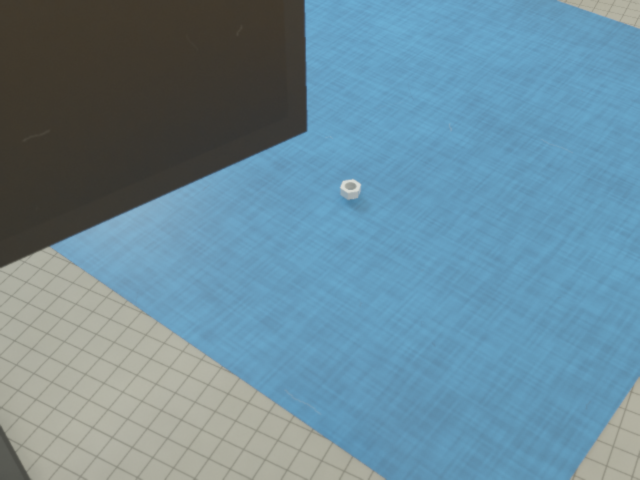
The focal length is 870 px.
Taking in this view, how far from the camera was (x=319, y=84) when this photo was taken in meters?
0.531

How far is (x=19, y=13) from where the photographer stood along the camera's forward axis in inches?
9.24

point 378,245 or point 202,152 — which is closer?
point 202,152

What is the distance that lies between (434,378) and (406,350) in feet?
0.062

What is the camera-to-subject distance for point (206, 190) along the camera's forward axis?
46.1 centimetres

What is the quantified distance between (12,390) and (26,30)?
18.5 centimetres

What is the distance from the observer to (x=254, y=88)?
11.91 inches

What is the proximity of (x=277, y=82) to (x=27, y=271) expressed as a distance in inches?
7.20

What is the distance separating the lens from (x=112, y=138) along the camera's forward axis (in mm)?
278

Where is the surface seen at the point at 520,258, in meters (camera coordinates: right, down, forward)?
(0.098, 0.009, 0.423)

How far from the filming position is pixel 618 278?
412 mm

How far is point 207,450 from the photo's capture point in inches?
13.65

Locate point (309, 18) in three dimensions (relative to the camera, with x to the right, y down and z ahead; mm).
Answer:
(-7, -151, 588)

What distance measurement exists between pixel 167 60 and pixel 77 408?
6.44 inches

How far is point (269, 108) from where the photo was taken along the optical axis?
0.312 m

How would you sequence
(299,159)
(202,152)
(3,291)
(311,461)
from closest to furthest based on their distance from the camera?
1. (202,152)
2. (311,461)
3. (3,291)
4. (299,159)

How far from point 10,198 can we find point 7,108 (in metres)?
0.031

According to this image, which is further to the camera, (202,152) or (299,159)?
(299,159)

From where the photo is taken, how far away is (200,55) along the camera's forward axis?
11.02 inches

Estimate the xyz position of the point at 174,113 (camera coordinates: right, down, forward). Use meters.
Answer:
(-0.048, -0.042, 0.287)

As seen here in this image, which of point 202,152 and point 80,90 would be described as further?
point 202,152

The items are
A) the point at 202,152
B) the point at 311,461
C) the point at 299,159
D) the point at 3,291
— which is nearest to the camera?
the point at 202,152

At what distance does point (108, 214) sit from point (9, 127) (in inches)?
2.07
